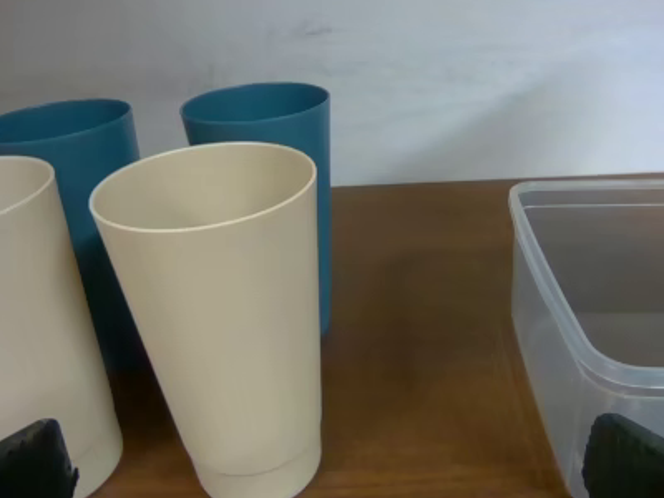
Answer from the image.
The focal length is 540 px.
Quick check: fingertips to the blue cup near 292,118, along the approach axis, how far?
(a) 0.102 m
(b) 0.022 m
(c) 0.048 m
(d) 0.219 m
d

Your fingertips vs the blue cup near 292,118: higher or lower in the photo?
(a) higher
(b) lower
b

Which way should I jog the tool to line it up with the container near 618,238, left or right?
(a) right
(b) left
a

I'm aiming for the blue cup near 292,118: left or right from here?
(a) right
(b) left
b

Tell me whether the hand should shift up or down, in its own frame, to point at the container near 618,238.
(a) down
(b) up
a

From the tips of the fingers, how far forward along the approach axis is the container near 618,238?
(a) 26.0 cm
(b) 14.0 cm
a

